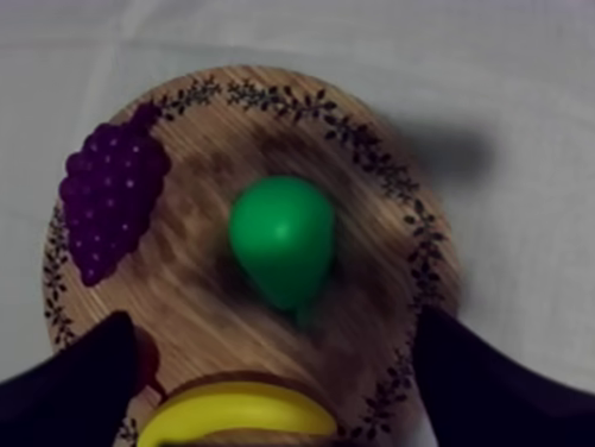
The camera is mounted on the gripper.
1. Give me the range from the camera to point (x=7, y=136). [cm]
Somewhere near 35.8 cm.
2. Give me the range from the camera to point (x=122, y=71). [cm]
Somewhere near 33.6 cm.
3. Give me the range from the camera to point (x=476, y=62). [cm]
Somewhere near 28.3 cm.
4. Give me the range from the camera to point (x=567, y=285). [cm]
Somewhere near 26.1 cm.
